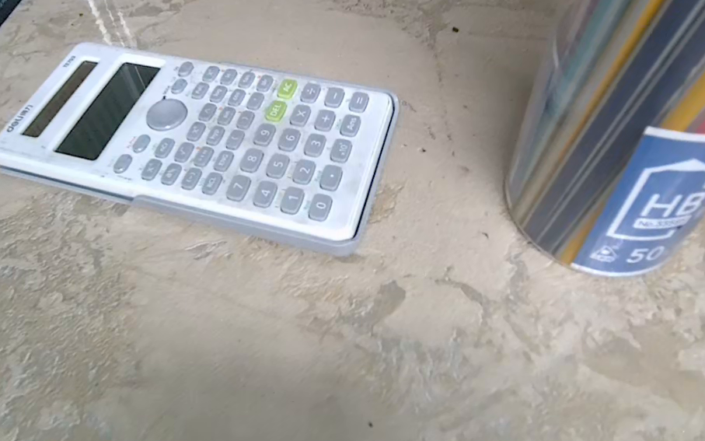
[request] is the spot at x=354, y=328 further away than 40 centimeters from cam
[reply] nope
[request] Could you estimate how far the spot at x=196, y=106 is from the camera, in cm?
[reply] 23.6
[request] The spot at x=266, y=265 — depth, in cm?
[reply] 20.4
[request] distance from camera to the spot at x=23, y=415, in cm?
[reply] 17.6
